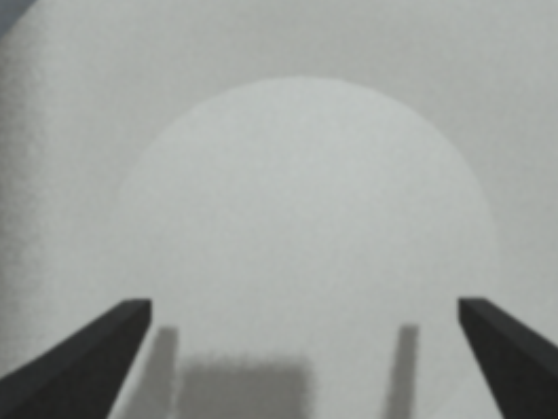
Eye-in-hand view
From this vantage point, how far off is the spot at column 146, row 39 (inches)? 7.5 in
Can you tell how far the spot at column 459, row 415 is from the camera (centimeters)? 21.6 cm
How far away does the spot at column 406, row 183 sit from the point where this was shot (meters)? 0.202 m
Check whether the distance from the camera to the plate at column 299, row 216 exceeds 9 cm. Yes
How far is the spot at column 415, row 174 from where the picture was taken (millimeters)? 201 mm
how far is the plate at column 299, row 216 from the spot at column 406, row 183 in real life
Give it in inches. 1.6 in
